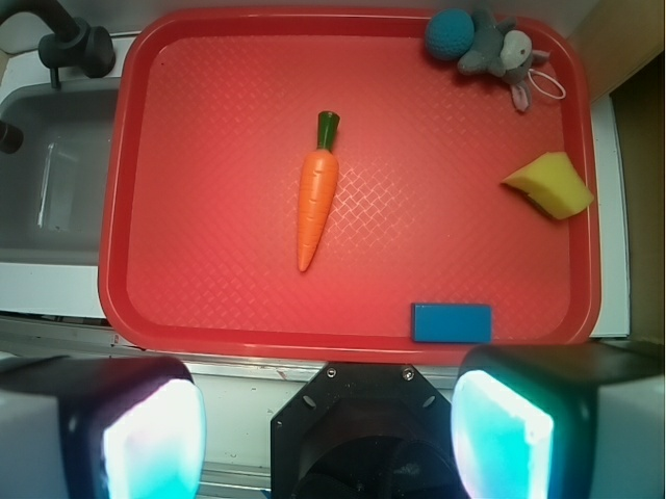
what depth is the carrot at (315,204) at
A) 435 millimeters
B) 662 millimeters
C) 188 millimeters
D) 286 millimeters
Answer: D
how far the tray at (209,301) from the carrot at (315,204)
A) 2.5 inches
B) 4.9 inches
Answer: B
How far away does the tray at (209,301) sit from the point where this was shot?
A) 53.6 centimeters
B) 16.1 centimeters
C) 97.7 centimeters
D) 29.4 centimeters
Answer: D
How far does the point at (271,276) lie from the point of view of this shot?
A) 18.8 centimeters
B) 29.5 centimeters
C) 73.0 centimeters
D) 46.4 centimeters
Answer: B
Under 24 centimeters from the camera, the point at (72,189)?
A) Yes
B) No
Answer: B
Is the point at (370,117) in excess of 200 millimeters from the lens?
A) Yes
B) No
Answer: A
